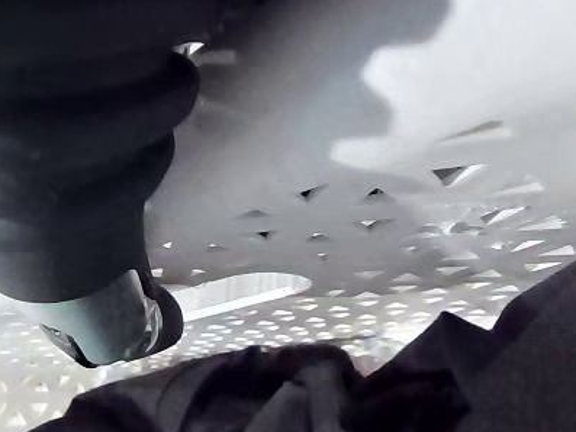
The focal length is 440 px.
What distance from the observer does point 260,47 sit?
0.065 metres

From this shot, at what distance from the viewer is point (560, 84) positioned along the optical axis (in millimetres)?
69

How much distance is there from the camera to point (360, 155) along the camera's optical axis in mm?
82

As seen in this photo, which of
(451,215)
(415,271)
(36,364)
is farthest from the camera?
(36,364)

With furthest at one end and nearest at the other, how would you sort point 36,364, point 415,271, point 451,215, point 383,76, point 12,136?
point 36,364
point 415,271
point 451,215
point 383,76
point 12,136

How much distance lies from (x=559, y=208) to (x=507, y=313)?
0.084 feet

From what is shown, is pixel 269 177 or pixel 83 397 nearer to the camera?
pixel 269 177

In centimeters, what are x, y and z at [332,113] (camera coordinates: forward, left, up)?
(7.5, -0.7, 1.7)

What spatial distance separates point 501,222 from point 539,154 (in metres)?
0.025

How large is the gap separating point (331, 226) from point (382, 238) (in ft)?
0.049

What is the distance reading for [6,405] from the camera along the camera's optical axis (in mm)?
176

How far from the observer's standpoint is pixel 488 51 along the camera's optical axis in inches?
2.50

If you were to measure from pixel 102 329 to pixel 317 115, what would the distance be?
59mm

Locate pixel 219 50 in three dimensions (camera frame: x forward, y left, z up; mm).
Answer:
(66, 10, 25)

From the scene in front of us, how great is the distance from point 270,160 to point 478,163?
3.8cm

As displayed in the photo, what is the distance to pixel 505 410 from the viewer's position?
77 millimetres

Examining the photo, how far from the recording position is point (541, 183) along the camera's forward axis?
9.1cm

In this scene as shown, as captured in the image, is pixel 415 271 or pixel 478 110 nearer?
pixel 478 110

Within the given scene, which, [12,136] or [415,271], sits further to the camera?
[415,271]

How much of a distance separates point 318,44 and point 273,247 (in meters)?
0.056

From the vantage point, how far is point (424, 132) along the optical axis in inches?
3.02

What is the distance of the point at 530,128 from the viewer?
0.252ft

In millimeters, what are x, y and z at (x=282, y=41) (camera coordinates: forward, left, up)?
(65, 1, 25)
